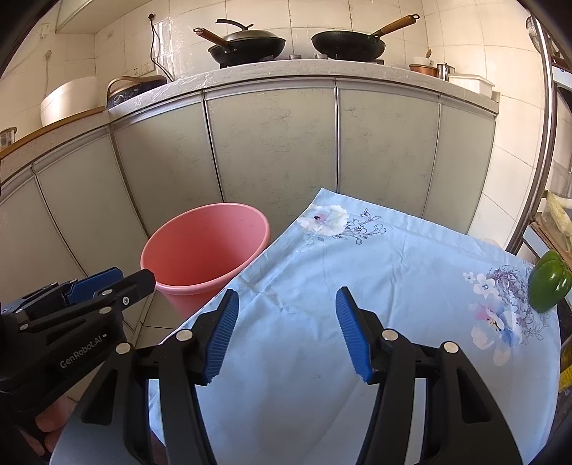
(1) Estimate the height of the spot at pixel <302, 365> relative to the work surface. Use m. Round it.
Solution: It's 0.00 metres up.
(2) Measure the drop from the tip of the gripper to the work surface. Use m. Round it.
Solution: I'd estimate 0.10 metres.
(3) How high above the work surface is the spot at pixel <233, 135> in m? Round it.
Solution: It's 0.08 metres up.
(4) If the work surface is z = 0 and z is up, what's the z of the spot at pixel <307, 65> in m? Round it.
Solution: Its height is 0.28 metres.
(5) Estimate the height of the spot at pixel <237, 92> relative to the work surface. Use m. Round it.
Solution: Its height is 0.21 metres.
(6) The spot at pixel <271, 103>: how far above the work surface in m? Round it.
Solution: Its height is 0.16 metres.
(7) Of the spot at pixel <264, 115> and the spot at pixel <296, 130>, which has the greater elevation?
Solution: The spot at pixel <264, 115> is higher.
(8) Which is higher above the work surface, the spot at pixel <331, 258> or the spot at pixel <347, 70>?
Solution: It's the spot at pixel <347, 70>.
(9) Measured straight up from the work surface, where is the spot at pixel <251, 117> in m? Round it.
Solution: Its height is 0.13 metres.
